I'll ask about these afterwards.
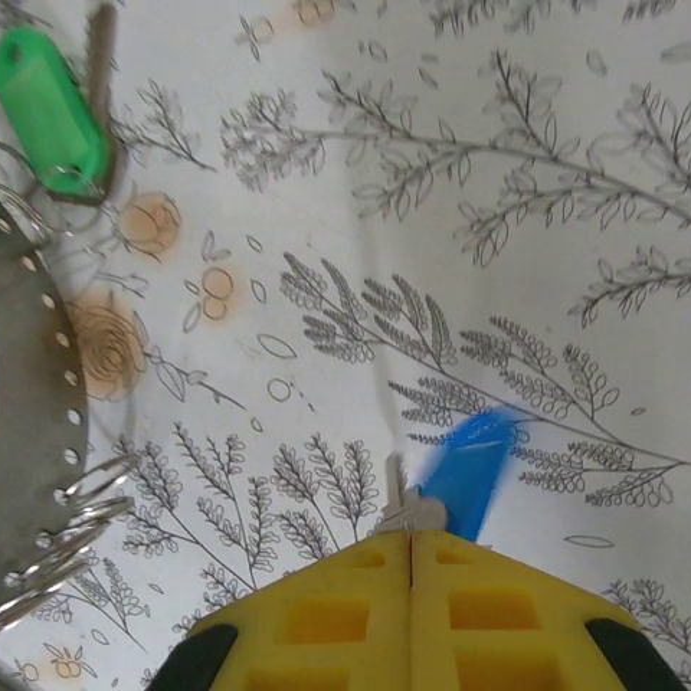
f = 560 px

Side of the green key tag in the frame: left.
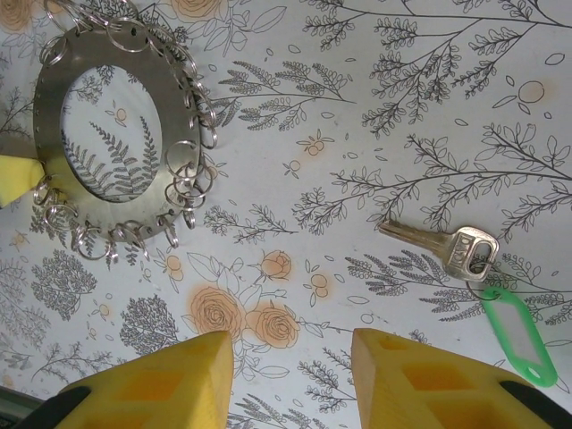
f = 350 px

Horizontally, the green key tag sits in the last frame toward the right.
